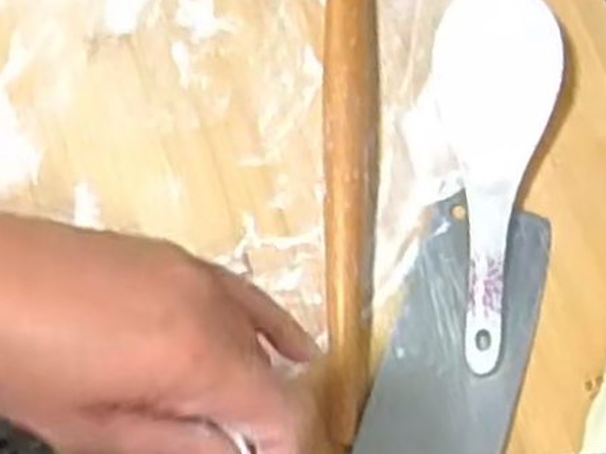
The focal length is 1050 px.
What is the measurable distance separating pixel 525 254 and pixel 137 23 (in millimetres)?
250

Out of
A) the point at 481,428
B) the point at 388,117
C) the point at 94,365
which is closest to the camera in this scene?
the point at 94,365

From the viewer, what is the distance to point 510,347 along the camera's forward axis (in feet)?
1.735

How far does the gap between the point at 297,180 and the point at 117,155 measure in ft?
0.326

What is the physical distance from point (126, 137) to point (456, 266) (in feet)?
0.629

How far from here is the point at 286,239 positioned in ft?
1.826

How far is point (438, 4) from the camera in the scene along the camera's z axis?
23.30 inches

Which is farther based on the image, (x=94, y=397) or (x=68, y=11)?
(x=68, y=11)

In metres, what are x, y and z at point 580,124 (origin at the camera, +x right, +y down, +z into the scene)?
(0.152, -0.056, 0.564)

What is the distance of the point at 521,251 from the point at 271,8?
194 millimetres

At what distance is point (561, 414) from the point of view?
20.77 inches

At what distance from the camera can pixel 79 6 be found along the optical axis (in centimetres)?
59.2

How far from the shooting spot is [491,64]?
1.797 feet

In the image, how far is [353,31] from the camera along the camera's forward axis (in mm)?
559

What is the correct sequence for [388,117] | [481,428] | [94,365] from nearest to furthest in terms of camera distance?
[94,365], [481,428], [388,117]

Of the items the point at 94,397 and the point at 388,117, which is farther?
the point at 388,117

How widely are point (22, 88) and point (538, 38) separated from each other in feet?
0.935

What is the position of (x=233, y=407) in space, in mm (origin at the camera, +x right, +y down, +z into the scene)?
(-20, 53, 315)

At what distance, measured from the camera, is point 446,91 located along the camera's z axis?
55.5 cm

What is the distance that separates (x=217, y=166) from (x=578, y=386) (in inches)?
8.72

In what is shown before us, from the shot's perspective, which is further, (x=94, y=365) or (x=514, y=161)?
(x=514, y=161)

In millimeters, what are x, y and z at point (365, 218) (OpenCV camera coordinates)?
(33, -4, 550)

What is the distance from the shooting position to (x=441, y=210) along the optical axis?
55.3 cm
